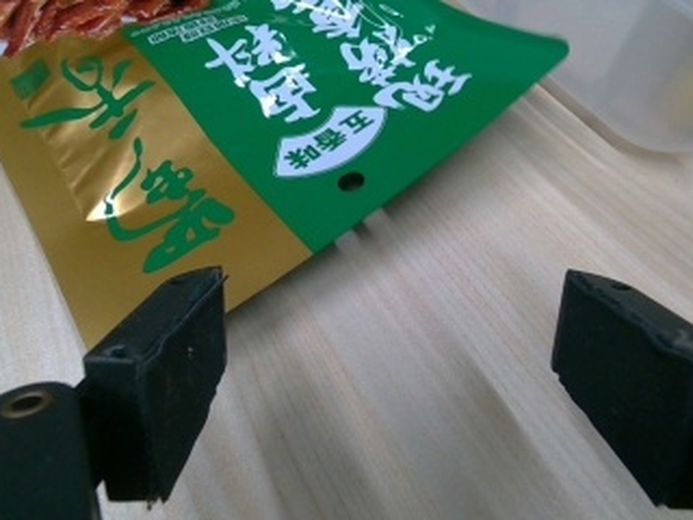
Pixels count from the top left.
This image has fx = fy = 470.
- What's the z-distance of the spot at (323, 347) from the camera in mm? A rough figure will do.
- approx. 126mm
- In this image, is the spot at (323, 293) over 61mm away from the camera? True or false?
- true
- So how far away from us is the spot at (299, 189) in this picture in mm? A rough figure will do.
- approx. 151mm
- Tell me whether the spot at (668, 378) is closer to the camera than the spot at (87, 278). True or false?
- true
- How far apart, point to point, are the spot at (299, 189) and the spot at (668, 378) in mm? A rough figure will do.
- approx. 111mm
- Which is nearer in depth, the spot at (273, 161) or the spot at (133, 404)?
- the spot at (133, 404)
